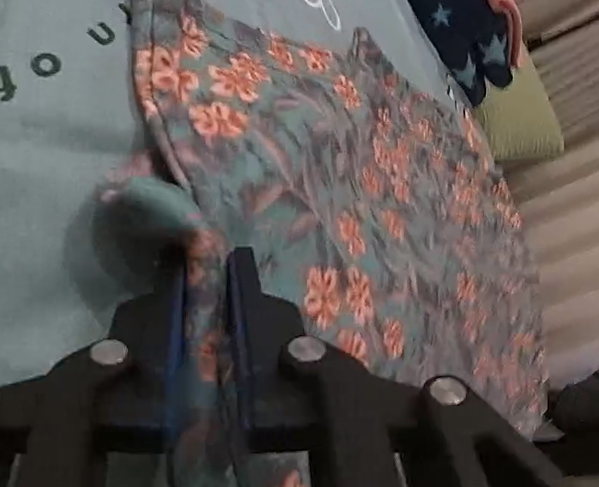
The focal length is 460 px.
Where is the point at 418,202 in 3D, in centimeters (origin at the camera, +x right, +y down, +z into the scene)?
(6.8, -2.1, 25.9)

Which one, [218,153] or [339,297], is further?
[339,297]

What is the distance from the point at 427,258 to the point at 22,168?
0.20m

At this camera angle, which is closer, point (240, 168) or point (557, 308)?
point (240, 168)

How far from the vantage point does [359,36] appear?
0.857 ft

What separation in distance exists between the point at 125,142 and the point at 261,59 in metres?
0.08

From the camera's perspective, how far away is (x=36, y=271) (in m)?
0.10

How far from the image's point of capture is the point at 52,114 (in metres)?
0.11

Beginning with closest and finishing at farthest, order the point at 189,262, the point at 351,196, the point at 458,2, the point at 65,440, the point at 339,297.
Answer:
the point at 65,440, the point at 189,262, the point at 339,297, the point at 351,196, the point at 458,2

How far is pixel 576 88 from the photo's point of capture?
124.8 cm

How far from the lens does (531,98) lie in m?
1.17

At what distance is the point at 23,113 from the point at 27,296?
0.05m

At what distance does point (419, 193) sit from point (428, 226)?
0.075ft

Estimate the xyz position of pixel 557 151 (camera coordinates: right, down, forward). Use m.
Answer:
(0.749, -0.214, 1.161)

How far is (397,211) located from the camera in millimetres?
230

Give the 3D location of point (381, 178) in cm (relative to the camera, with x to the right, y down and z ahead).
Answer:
(4.1, -3.1, 22.9)

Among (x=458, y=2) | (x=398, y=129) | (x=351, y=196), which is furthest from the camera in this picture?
(x=458, y=2)

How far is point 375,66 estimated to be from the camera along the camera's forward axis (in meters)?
0.27

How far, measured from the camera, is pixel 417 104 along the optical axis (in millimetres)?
313

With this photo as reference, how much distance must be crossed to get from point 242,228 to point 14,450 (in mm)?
89

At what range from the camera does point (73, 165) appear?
0.11 meters

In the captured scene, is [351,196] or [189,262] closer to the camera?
[189,262]

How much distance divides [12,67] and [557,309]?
1497 millimetres
